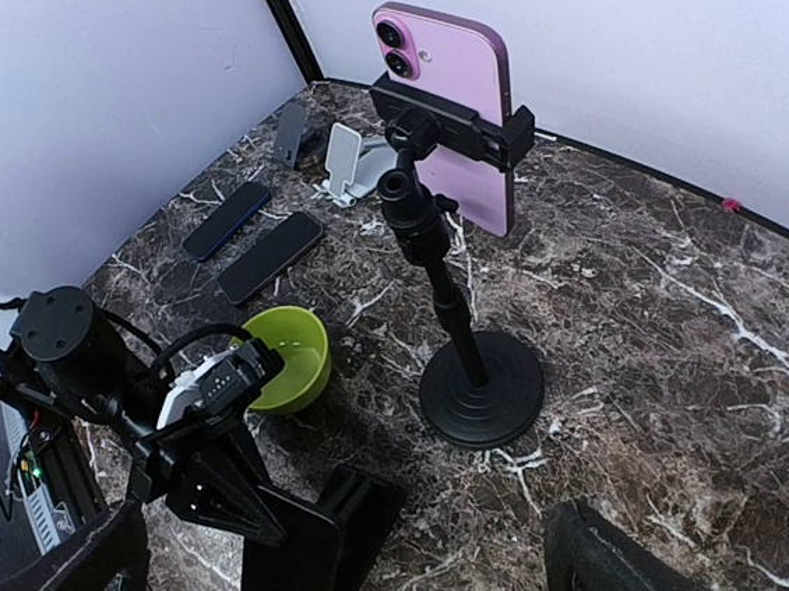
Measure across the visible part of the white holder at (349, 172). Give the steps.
Actual size ≈ 9.3 cm
Edge pixels: (344, 207), (365, 139)
Size in pixels = √((365 - 344)² + (207 - 139)²) = 71 px
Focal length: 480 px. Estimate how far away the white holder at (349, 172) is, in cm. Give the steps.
Depth = focal length · actual size / size in pixels = 480 · 9.3 / 71 = 62.9 cm
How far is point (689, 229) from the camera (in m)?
0.418
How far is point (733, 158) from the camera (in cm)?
39.6
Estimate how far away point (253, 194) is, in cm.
70.3
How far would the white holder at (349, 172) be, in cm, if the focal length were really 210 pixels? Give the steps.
Depth = focal length · actual size / size in pixels = 210 · 9.3 / 71 = 27.5 cm
